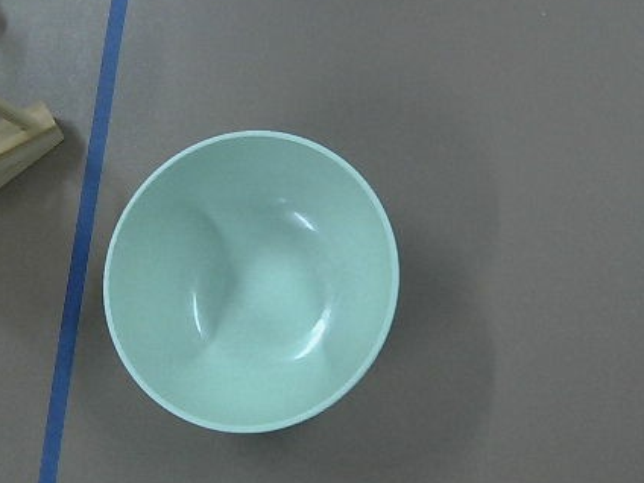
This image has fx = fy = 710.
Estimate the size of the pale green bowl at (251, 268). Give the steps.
Real span ≈ 13.4 cm
Opposite edges: (144, 388), (358, 174)
Span in pixels = sqrt((358 - 144)^2 + (388 - 174)^2) = 303 px
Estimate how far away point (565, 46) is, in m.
0.358
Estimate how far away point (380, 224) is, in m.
0.306
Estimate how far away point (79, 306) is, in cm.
38.7
